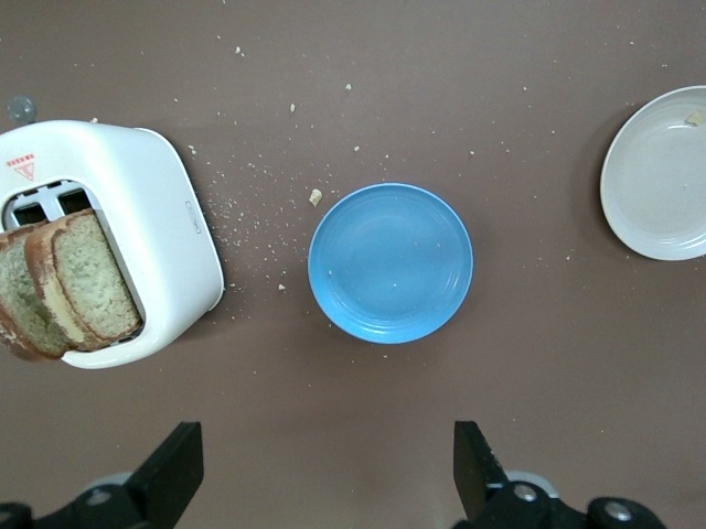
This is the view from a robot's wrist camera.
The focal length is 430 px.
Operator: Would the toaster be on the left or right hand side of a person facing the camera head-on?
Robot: right
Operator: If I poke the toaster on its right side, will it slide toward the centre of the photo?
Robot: no
